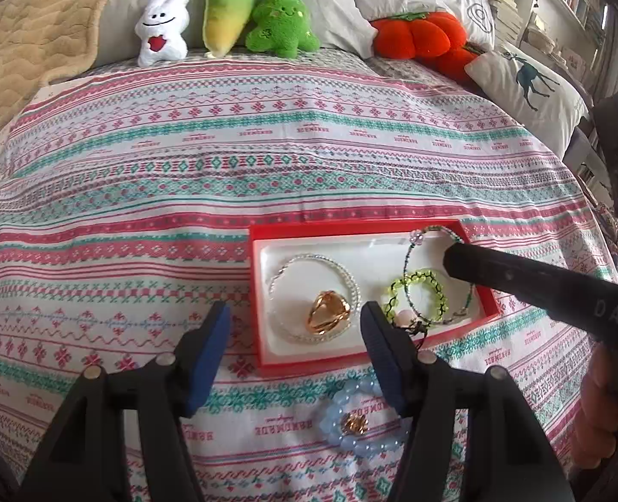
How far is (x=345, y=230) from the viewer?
0.190m

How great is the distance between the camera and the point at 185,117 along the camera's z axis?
0.283 metres

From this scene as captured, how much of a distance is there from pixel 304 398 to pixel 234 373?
5.2cm

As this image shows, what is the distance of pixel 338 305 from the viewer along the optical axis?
0.153 meters

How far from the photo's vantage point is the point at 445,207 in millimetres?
276

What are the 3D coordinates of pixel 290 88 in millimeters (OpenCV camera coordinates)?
(-24, -229, 321)

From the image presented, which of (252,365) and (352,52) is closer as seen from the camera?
(252,365)

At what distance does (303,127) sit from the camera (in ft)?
0.997

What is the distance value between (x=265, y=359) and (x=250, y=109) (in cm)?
30.1

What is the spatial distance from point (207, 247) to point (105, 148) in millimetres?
224

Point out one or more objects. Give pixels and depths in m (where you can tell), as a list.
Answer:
- light blue bead bracelet [340, 404]
- red pumpkin cushion [416, 33]: 0.503 m
- beige blanket [19, 35]
- gold ring [329, 314]
- green bead bracelet [416, 291]
- silver beaded bracelet [350, 278]

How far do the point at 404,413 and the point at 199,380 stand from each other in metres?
0.065

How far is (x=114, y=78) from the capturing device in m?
0.268

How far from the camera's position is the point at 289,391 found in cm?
16.6

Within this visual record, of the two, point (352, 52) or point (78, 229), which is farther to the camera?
point (352, 52)

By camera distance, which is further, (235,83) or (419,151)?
(419,151)

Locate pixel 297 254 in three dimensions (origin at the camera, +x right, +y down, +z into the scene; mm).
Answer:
(-8, 2, 184)

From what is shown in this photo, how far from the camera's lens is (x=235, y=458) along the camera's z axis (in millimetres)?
129
